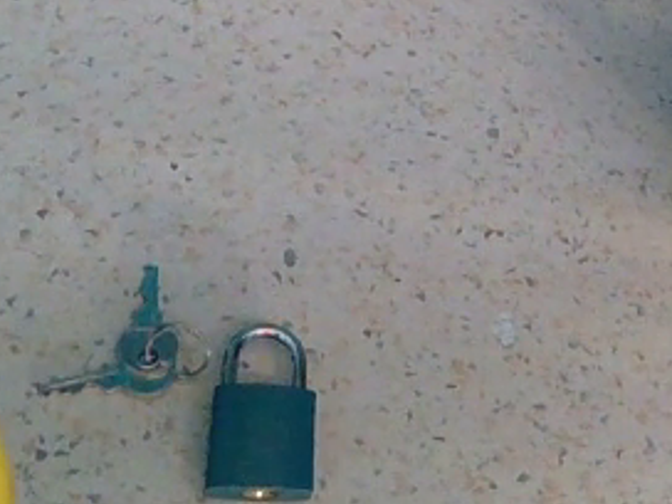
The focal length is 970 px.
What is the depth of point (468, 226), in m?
0.291
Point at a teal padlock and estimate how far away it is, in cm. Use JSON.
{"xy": [263, 421], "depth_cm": 22.4}
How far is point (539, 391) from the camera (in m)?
0.265
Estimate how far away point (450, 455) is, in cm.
24.5
